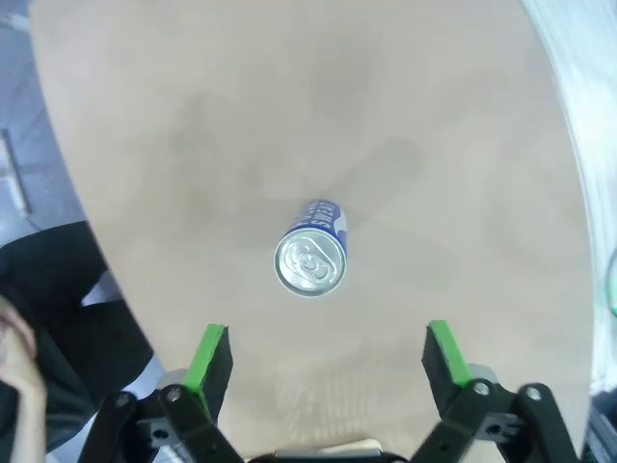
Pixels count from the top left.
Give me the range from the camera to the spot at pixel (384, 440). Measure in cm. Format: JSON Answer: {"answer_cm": 44.3}
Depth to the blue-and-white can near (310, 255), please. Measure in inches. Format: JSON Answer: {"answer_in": 9.6}
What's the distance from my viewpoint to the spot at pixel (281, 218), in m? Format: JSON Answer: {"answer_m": 0.371}
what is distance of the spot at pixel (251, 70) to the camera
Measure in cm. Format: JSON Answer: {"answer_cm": 33.2}
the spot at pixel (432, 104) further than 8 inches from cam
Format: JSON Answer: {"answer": true}
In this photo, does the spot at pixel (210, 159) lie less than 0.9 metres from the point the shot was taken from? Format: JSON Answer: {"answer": true}
